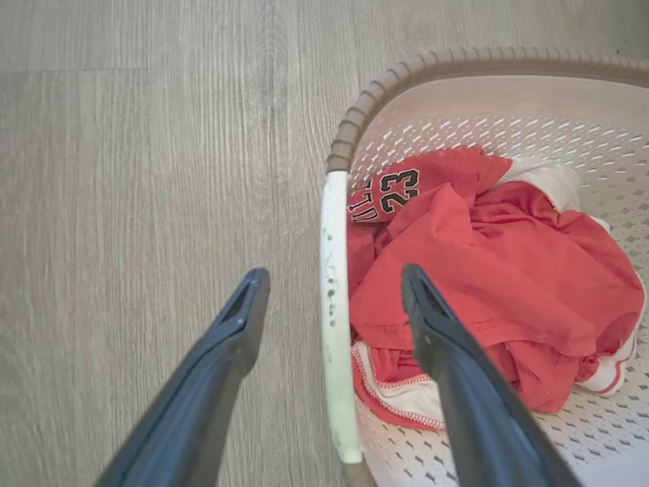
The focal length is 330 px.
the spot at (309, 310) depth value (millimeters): 289
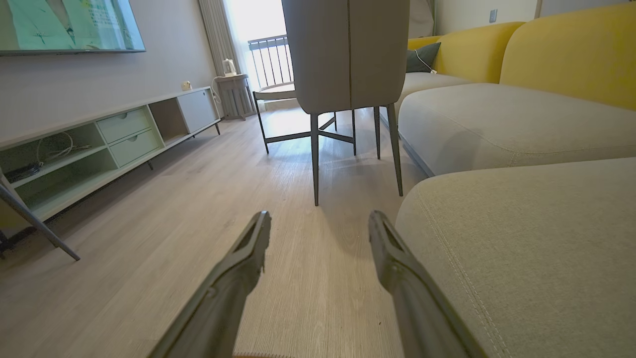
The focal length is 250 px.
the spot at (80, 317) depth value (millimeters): 743
